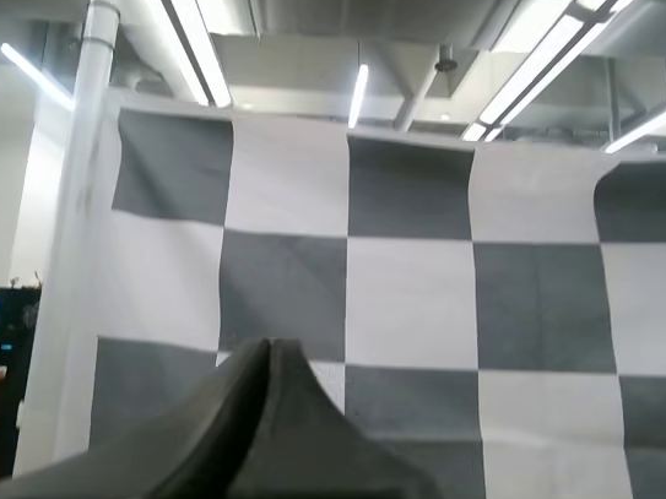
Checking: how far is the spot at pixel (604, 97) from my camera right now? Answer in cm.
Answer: 361
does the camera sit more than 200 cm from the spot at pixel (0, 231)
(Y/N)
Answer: Y
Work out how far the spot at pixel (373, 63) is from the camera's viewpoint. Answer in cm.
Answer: 350
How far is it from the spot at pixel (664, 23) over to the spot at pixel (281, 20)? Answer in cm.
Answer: 222
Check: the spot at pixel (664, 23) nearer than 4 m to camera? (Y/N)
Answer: Y
